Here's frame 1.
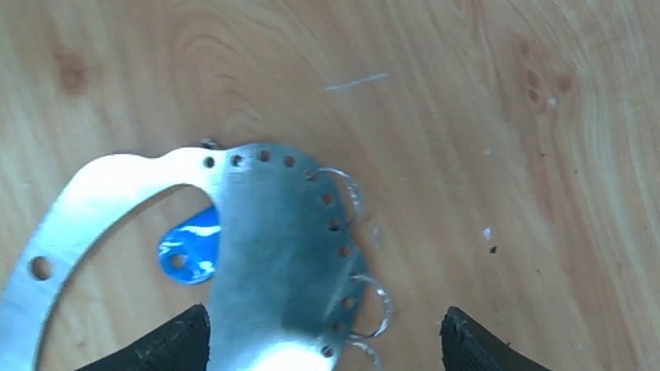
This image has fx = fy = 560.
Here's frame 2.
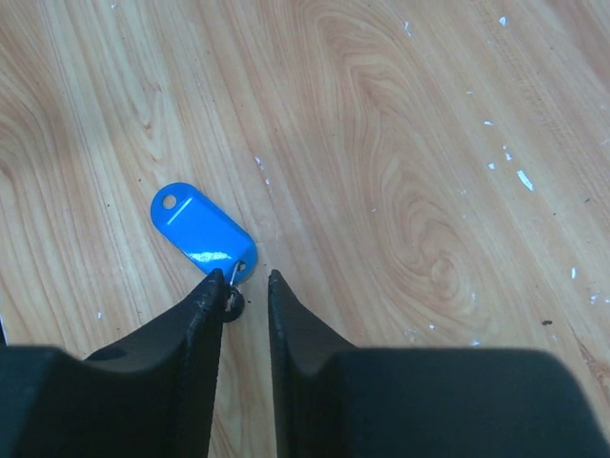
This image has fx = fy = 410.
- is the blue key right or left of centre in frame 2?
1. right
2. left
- 2
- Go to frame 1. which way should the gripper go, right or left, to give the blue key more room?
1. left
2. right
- 2
